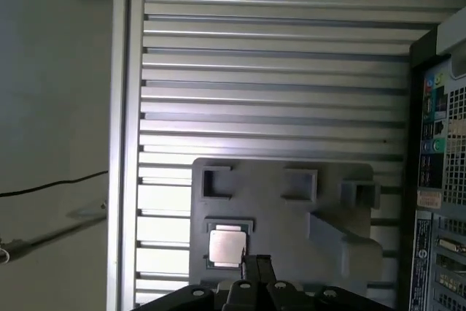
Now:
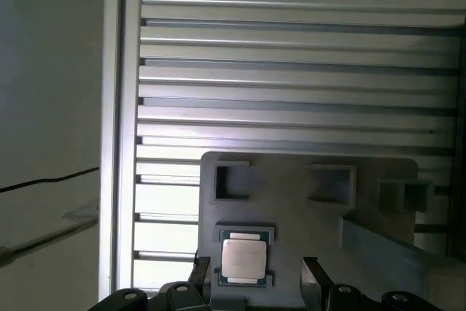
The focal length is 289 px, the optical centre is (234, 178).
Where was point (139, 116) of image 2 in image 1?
[141, 128]
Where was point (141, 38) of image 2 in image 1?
[143, 63]
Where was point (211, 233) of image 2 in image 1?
[200, 225]
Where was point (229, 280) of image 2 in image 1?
[215, 264]
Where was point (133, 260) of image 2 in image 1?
[136, 248]
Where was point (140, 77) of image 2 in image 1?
[142, 95]
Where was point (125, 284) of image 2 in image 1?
[130, 268]
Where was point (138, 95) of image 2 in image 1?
[141, 110]
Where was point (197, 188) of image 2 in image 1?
[189, 188]
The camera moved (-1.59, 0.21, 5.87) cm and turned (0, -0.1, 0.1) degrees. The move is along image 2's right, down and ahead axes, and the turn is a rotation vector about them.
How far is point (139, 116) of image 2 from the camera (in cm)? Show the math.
In image 1: (141, 128)
Lens distortion: small
Without the rotation = (141, 128) rotated by (0, 0.1, -0.1) degrees = (141, 128)
Shift in y = 128 - 116 = 12 px
Pixels from centre = 128 - 178 = -50 px
Depth = (focal length × move down - pixels from centre × move ahead) / shift = (289 × 0.21 - (-50) × 5.87) / 12 = (60.69 - (-293.5)) / 12 = 354.19 / 12 = 29.5 cm
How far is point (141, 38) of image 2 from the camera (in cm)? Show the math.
In image 1: (143, 63)
Lens distortion: small
Without the rotation = (143, 63) rotated by (0, 0.1, -0.1) degrees = (143, 63)
Shift in y = 63 - 38 = 25 px
Pixels from centre = 63 - 178 = -115 px
Depth = (focal length × move down - pixels from centre × move ahead) / shift = (289 × 0.21 - (-115) × 5.87) / 25 = (60.69 - (-675.05)) / 25 = 735.74 / 25 = 29.4 cm
